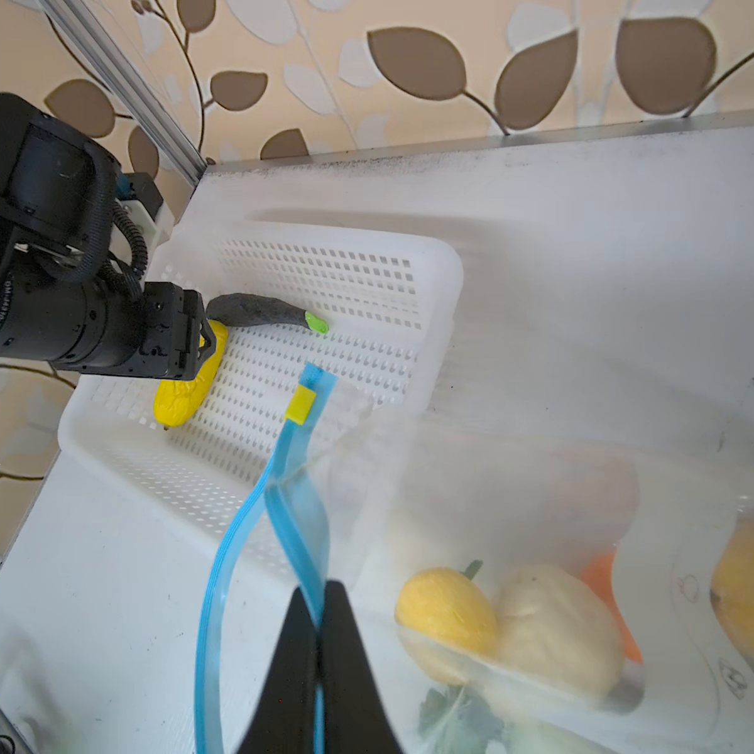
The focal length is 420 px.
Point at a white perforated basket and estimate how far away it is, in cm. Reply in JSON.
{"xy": [380, 284], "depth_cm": 38.1}
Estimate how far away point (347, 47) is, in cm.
47.3
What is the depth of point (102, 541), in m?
0.483
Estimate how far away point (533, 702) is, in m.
0.223
